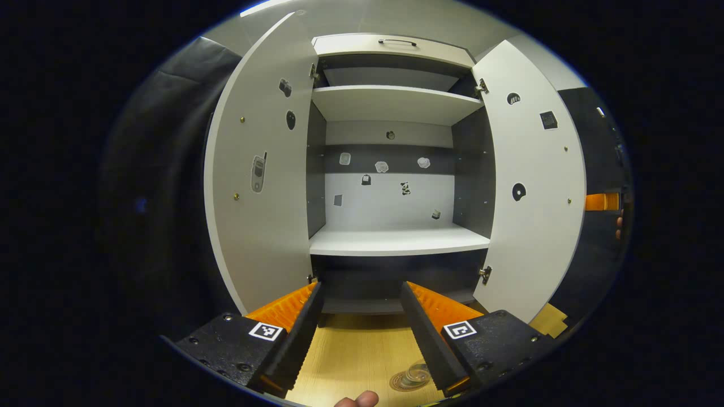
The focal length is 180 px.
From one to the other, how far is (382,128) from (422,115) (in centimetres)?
16.2

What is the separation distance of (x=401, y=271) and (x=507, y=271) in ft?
1.26

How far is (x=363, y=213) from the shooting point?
66.3cm

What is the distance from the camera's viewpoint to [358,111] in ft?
1.74

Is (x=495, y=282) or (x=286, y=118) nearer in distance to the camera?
(x=286, y=118)

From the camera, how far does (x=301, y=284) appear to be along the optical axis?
0.32 m

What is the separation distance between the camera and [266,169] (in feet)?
0.71

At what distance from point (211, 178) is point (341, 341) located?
544 mm

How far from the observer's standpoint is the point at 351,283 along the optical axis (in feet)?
1.74

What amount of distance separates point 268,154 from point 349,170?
0.44 m

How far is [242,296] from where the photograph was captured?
0.14m

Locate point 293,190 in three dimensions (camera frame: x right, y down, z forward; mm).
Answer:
(-121, -32, 312)

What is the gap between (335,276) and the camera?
57.2 cm

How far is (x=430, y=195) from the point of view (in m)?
0.65

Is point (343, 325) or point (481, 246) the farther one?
point (343, 325)

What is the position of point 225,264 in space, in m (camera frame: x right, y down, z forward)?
(-0.131, 0.065, 0.131)

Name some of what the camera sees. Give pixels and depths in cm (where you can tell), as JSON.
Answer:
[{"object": "cabinet", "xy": [396, 240], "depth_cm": 45.4}, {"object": "coaster", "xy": [408, 381]}, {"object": "stickers", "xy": [382, 167], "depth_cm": 63.7}]
